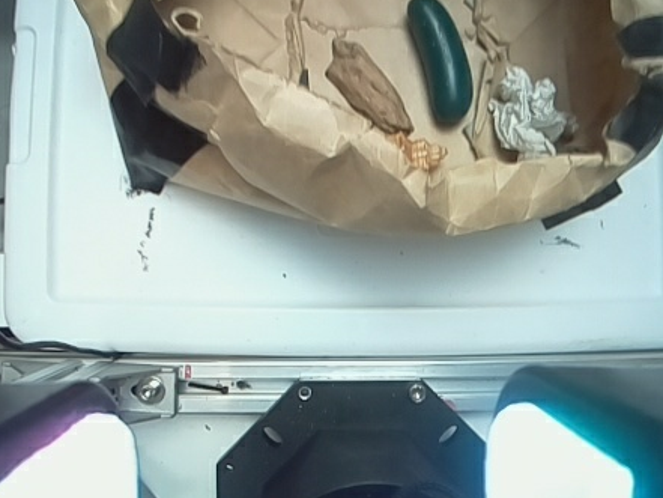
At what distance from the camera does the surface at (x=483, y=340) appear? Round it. 28 cm
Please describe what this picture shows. The picture shows an open brown container patched with black tape, holding a dark green elongated object, a crumpled white item and several brown pieces, on a white surface with part of a robotic gripper in the foreground.
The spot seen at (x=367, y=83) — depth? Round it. 28 cm
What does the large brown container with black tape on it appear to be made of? Brown paper
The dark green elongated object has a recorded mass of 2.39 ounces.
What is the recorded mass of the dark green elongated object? 2.39 ounces
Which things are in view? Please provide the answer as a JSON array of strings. ["brown paper container", "black tape", "dark green elongated object", "crumpled white item", "brown elongated object", "small orange-tan textured object", "white surface", "metal rail", "black gripper parts"]
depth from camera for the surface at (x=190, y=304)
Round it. 27 cm
